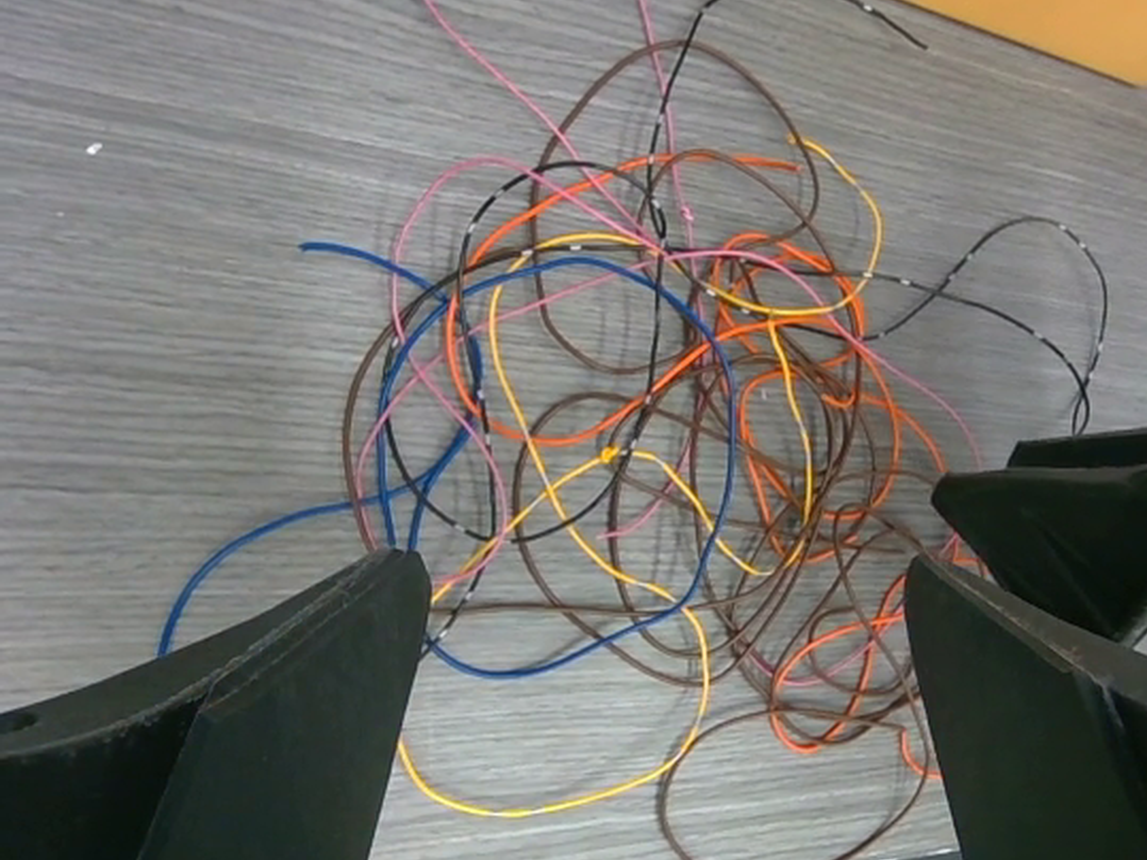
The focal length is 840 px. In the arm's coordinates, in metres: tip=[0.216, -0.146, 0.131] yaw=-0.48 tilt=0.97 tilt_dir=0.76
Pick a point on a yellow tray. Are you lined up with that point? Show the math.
Yellow tray: at (1141, 24)
Going straight down, the gripper lands at: (505, 546)
Gap right in the image ≈ 0.233 m
Gap up in the image ≈ 0.195 m
Image right, in the arm's axes = (cos(yaw), sin(yaw)) = (cos(-0.48), sin(-0.48)) = (0.887, -0.462)
Image up, in the arm's axes = (-sin(yaw), cos(yaw)) = (0.462, 0.887)
Move = gap right × image right + gap up × image up = 0.233 × (0.887, -0.462) + 0.195 × (0.462, 0.887) = (0.297, 0.065) m
Goal = tip + move = (0.216, -0.146) + (0.297, 0.065) = (0.513, -0.081) m
Length of the move = √(0.297² + 0.065²) = 0.304 m
Lined up (within 0.02 m)? 0.304 ≥ 0.02, so no
